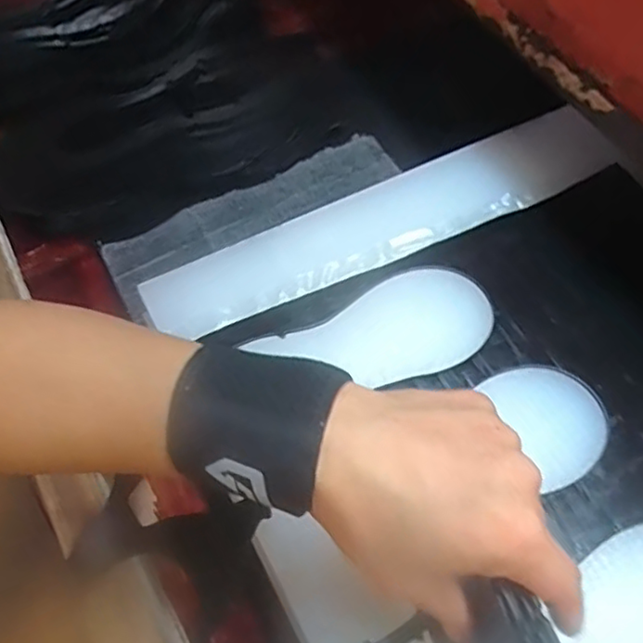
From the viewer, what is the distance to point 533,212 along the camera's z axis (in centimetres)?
45.4

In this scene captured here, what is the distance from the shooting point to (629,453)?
0.356 meters

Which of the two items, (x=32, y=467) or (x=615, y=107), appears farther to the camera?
(x=615, y=107)

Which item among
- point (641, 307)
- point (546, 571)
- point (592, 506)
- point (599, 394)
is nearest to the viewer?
point (546, 571)

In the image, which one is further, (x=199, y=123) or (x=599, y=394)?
(x=199, y=123)

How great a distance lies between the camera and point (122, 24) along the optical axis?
573mm

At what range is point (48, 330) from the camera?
0.807ft

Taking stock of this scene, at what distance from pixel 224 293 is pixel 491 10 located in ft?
0.856

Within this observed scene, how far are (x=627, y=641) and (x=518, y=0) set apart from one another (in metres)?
0.385

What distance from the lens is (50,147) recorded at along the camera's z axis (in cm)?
51.7

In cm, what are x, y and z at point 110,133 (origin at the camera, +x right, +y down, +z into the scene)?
(-16.3, -14.4, 50.8)

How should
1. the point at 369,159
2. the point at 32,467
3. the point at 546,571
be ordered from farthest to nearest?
the point at 369,159
the point at 32,467
the point at 546,571

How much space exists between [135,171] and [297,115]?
0.134 m

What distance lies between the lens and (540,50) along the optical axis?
0.438m

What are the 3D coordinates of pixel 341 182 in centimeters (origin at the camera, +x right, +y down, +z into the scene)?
(1.5, -10.9, 53.1)

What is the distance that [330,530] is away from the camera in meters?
0.223

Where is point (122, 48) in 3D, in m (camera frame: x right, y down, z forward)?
(-0.165, -0.224, 0.555)

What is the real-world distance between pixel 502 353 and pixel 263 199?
228 millimetres

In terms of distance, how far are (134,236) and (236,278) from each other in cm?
11.5

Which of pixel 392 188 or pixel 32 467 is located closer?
pixel 32 467

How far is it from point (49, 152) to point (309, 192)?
20.5cm

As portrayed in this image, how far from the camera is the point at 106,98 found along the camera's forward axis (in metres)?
0.527

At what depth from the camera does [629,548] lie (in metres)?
0.329
